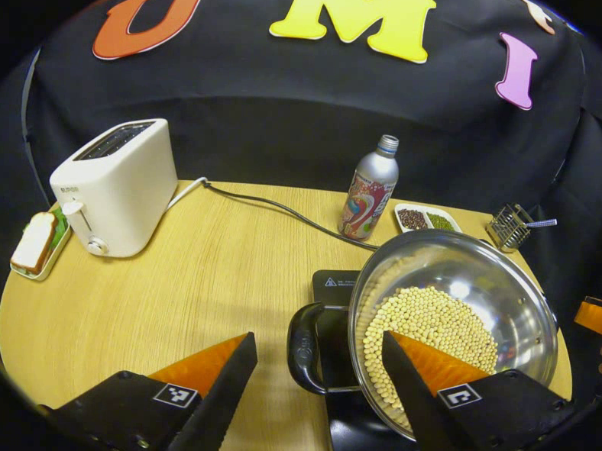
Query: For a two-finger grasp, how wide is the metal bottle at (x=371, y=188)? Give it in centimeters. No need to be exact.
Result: approx. 6 centimeters
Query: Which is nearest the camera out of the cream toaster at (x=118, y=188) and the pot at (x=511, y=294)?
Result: the cream toaster
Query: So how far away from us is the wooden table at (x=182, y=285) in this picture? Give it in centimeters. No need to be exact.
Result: approx. 26 centimeters
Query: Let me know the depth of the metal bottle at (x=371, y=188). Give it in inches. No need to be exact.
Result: approx. 12 inches
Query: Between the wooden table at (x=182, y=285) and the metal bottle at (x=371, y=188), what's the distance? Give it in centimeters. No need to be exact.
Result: approx. 28 centimeters
